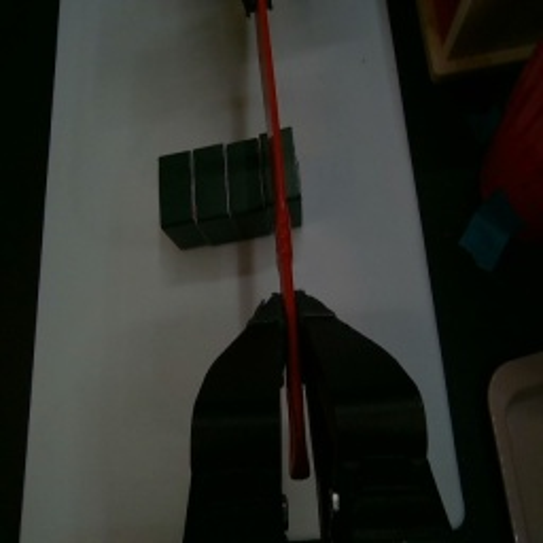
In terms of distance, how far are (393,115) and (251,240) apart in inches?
4.91

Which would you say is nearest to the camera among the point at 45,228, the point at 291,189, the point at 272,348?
the point at 272,348

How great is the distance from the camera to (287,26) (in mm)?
265

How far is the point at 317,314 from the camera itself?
4.53 inches

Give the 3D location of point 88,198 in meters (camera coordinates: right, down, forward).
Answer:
(-0.141, -0.042, 0.250)

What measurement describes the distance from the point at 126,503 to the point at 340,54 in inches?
11.06

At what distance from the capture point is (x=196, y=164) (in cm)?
20.8

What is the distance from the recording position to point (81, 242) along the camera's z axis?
9.58 inches

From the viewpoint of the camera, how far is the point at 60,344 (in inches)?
9.06

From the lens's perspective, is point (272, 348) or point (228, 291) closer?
point (272, 348)

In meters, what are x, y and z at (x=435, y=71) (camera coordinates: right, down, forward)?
(0.113, -0.105, 0.230)

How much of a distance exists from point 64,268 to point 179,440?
12.7 cm

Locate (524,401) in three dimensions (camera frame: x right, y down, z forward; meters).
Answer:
(0.154, 0.059, 0.201)

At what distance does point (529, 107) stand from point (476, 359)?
111 millimetres

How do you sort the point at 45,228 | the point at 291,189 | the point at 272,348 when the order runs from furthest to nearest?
the point at 45,228, the point at 291,189, the point at 272,348

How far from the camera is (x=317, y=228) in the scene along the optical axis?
0.230 m

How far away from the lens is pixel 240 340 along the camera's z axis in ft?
0.334

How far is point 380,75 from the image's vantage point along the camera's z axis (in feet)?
0.816

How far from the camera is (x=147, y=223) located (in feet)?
0.793

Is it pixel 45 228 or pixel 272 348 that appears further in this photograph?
pixel 45 228

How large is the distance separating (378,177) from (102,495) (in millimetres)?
242

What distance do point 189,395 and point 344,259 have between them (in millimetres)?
123
